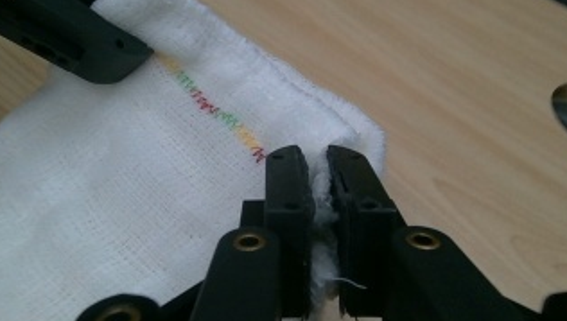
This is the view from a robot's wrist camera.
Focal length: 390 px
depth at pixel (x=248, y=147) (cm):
11
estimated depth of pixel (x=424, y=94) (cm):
21
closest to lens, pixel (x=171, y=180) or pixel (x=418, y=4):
pixel (x=171, y=180)
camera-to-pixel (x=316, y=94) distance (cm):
13
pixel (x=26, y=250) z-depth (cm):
11
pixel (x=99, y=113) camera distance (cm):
13
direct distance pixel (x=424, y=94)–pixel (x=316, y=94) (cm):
10
